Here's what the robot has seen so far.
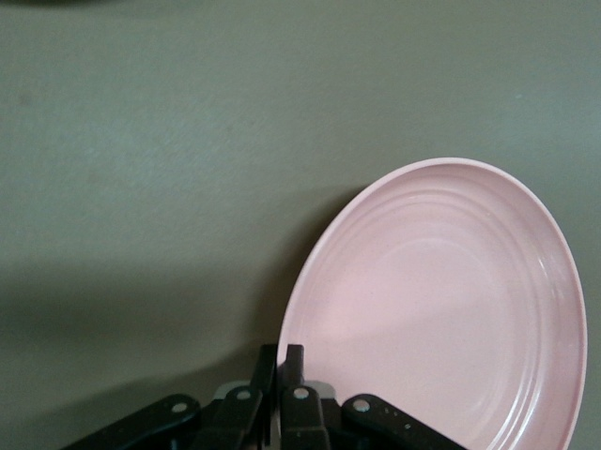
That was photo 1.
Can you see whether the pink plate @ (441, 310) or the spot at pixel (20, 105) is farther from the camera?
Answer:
pink plate @ (441, 310)
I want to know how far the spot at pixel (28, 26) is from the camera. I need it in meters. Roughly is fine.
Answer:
0.14
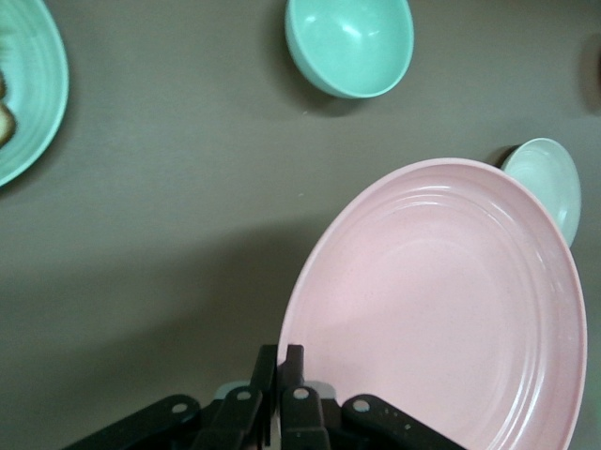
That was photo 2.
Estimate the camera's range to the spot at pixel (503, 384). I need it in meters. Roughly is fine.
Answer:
0.21
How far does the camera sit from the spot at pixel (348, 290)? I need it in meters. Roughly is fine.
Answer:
0.17
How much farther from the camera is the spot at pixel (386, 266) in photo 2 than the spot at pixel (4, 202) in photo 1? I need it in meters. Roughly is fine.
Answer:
0.05
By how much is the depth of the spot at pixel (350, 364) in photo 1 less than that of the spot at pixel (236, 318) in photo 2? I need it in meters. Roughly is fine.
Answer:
0.18
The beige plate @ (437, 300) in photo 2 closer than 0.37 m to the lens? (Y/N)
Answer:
Y
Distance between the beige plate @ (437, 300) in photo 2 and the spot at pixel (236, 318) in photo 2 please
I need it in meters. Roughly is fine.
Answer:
0.22
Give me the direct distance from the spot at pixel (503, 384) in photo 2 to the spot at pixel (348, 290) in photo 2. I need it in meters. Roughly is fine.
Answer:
0.12
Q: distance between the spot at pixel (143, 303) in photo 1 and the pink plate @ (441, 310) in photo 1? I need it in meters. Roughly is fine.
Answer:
0.15
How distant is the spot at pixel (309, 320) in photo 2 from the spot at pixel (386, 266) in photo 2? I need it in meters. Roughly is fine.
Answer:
0.05
